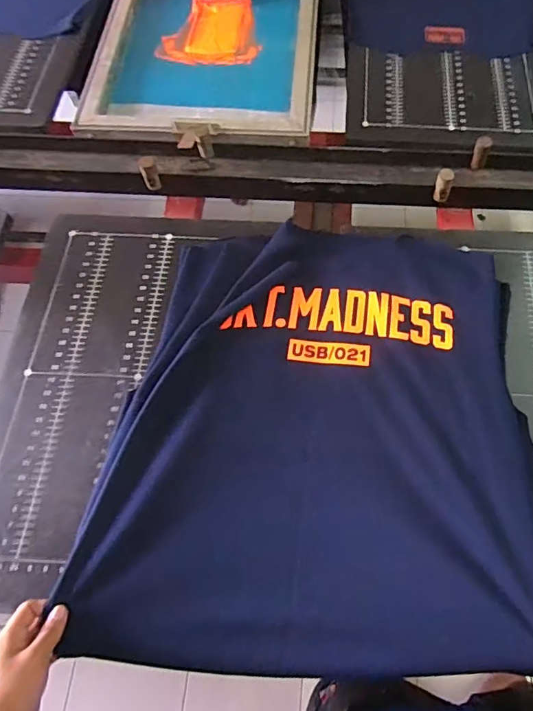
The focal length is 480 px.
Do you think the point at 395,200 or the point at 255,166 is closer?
the point at 395,200

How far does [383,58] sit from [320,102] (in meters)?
0.855

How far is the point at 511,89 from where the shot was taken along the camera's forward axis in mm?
922

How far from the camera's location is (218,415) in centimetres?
66.9

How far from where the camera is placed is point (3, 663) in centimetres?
49.9

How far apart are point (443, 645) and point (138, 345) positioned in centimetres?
57.7

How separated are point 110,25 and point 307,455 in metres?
0.986

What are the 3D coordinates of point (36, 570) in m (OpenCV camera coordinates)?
(-0.282, 0.273, 0.636)

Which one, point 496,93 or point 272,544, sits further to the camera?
point 496,93

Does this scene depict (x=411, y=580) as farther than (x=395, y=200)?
No

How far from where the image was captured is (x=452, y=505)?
21.71 inches

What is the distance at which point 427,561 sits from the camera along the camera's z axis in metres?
0.530

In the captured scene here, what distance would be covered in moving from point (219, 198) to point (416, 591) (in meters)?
0.737

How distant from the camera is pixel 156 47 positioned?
106.7 centimetres

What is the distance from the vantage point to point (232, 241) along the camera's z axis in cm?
80.4

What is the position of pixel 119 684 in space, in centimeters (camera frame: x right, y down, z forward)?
(-40.3, 93.5, 137.8)

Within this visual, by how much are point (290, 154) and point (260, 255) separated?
253mm

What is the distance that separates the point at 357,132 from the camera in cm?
91.5

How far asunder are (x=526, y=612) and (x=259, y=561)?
1.008 ft

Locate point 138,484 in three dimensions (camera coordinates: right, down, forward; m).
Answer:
(-0.154, 0.164, 0.618)

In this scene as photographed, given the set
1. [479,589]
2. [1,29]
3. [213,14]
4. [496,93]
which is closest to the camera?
[479,589]

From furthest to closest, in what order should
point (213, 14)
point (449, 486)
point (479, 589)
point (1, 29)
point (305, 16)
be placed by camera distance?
1. point (1, 29)
2. point (213, 14)
3. point (305, 16)
4. point (449, 486)
5. point (479, 589)

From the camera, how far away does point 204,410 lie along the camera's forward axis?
67.2cm
